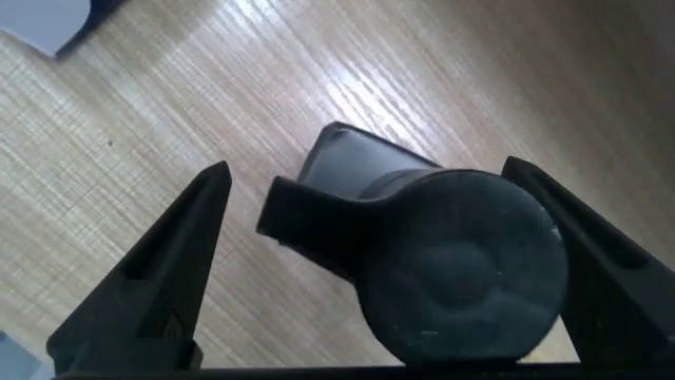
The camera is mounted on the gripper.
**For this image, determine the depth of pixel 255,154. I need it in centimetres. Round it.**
17 cm

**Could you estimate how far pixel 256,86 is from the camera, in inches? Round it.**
7 in

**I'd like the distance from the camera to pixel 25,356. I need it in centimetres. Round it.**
17 cm

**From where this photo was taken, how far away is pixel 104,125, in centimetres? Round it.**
16 cm

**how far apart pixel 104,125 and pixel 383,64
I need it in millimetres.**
140 mm

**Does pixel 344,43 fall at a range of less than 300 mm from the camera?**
yes

